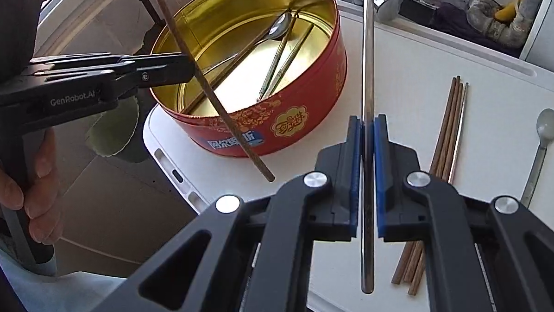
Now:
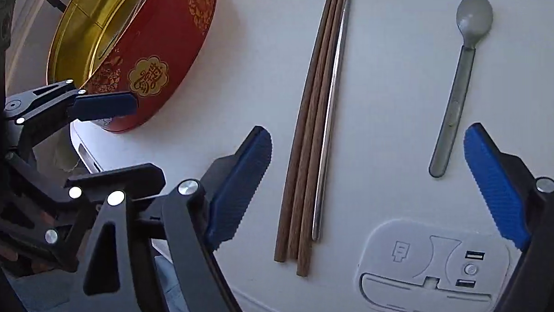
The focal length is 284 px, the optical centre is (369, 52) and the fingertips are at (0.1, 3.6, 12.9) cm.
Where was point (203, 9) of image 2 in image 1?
[341, 75]
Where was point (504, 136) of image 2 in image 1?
out of view
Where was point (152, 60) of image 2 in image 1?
[300, 110]
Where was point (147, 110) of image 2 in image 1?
[272, 147]
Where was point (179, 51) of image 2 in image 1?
[319, 106]
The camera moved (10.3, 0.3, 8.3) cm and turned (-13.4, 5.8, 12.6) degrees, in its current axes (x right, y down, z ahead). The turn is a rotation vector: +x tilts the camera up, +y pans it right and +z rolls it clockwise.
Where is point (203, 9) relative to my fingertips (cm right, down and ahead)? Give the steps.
In image 1: (341, 75)
Lens distortion: too large to triangulate
Depth ≈ 25.8 cm
Right of the camera ≈ -17.5 cm
Down from the camera ≈ -4.4 cm
From the fingertips = (right, down, depth) - fingertips = (-17.5, -4.4, 25.8) - (0.1, 3.6, 12.9) = (-17.6, -8.0, 12.9) cm
Between the fingers? no
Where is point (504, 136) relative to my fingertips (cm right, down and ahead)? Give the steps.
In image 1: out of view, so can't triangulate
Depth ≈ 18.3 cm
Right of the camera ≈ 9.8 cm
Down from the camera ≈ 6.1 cm
From the fingertips = (right, down, depth) - fingertips = (9.8, 6.1, 18.3) - (0.1, 3.6, 12.9) = (9.7, 2.5, 5.4) cm
Between the fingers? no
